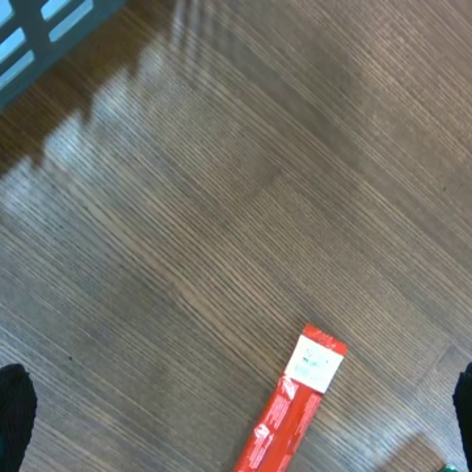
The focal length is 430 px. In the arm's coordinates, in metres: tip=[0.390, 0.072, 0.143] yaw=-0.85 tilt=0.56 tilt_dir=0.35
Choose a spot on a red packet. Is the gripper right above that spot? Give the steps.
Red packet: pixel (317, 355)
Where the gripper would land: (186, 310)
Error right in the picture ~ 0.078 m
Error up in the picture ~ -0.028 m
Picture right, in the arm's axes = (cos(yaw), sin(yaw)) = (cos(-0.85), sin(-0.85)) = (0.660, -0.751)
Picture up, in the arm's axes = (-sin(yaw), cos(yaw)) = (0.751, 0.660)
Move = error right * picture right + error up * picture up = 0.078 * (0.660, -0.751) + (-0.028) * (0.751, 0.660) = (0.030, -0.077) m
New position = tip + move = (0.390, 0.072) + (0.030, -0.077) = (0.420, -0.005) m
Distance to move = sqrt(0.030**2 + (-0.077)**2) = 0.083 m
Lined up (within 0.02 m)? 0.083 >= 0.02, so no
